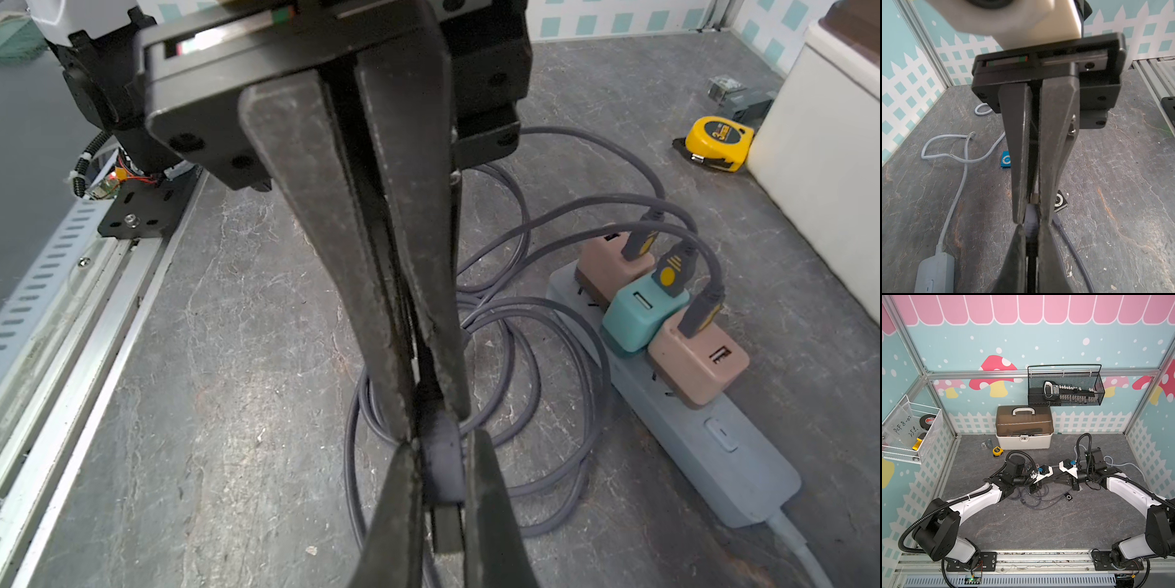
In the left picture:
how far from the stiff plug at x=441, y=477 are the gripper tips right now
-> 0.3 in.
